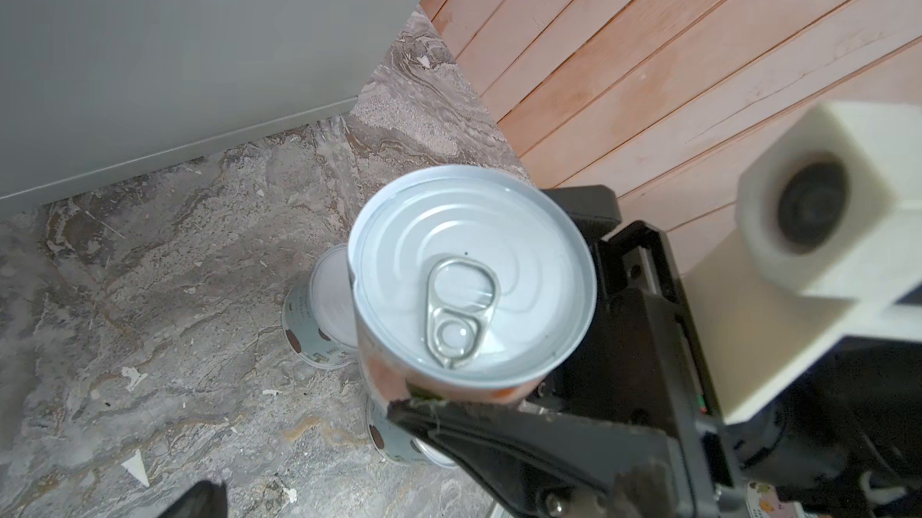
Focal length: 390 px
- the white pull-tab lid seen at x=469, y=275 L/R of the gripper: Right.
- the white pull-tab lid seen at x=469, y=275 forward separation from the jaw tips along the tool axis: 4.7 centimetres.
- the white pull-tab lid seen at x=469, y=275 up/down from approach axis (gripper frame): Up 3.2 centimetres.
